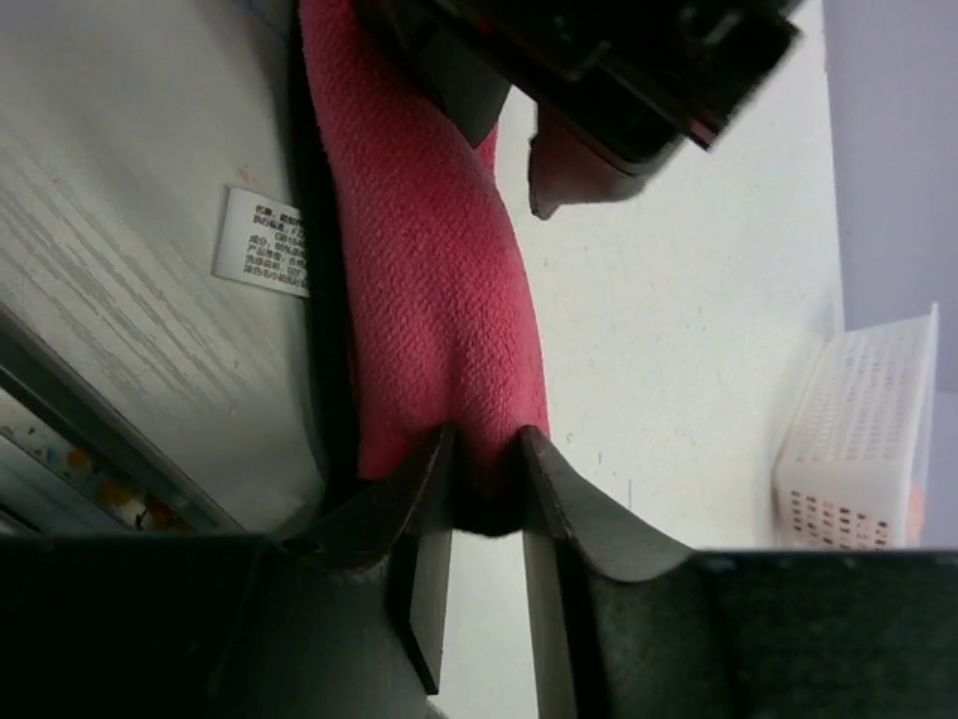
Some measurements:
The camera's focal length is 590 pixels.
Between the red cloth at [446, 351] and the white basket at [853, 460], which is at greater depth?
The white basket.
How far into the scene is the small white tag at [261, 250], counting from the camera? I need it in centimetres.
About 13.9 cm.
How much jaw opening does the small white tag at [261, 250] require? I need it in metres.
About 0.020 m.
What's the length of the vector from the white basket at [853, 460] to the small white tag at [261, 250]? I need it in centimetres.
About 51.3 cm.
